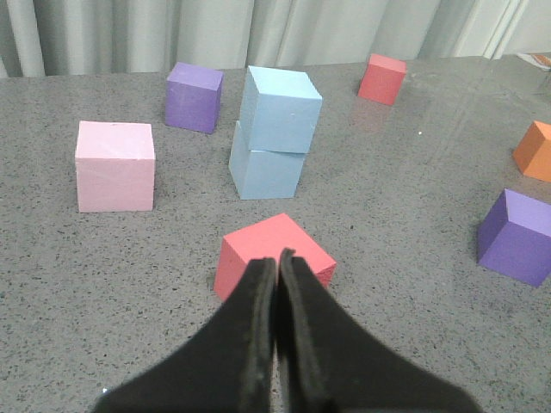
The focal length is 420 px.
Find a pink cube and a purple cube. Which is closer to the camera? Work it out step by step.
Pink cube: pixel (115, 152), depth ≈ 36.0 cm
Purple cube: pixel (515, 228), depth ≈ 39.8 cm
Comparison: 36.0 < 39.8
Closer to the camera: pink cube
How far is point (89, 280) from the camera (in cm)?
32.5
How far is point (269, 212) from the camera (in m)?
0.430
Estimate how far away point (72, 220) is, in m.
0.371
